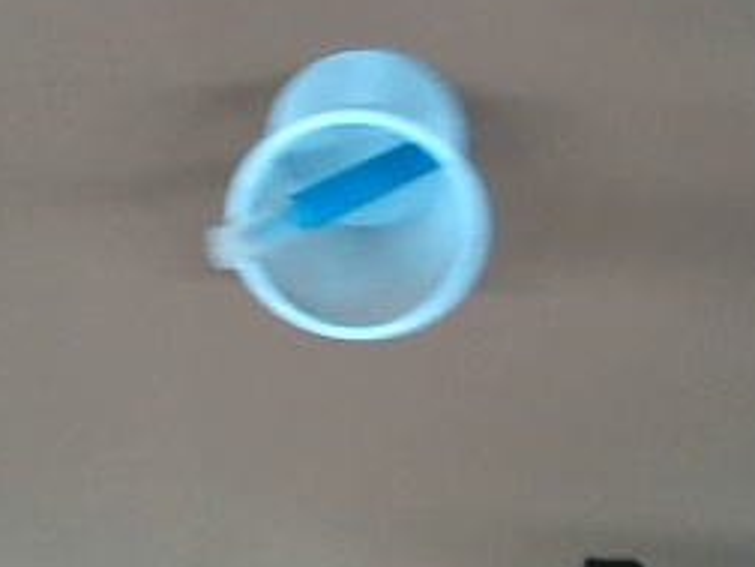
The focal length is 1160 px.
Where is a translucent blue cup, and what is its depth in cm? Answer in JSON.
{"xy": [361, 241], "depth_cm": 50.6}
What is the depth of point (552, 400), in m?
0.545
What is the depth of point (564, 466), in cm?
55.7
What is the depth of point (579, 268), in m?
0.520
